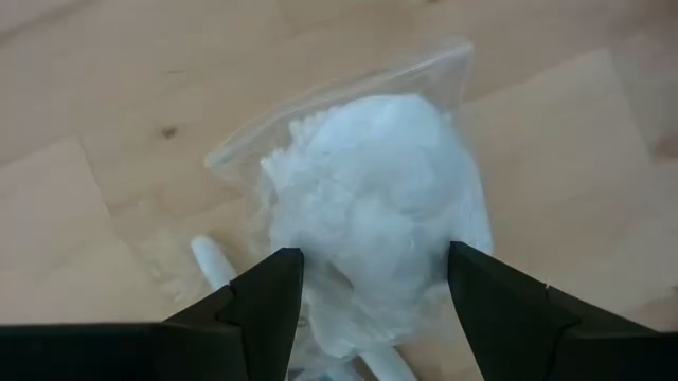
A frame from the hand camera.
Find how much deeper the spot at pixel column 461, row 361 is than the spot at pixel column 289, row 306 in this image.
(A) 4.0 centimeters
(B) 2.1 centimeters
A
depth of the spot at pixel column 337, row 250
(A) 10.9 centimeters
(B) 22.6 centimeters
A
Distance between the spot at pixel column 461, row 361 and the spot at pixel column 406, row 59 please
(A) 21.7 centimeters
(B) 11.3 centimeters
B
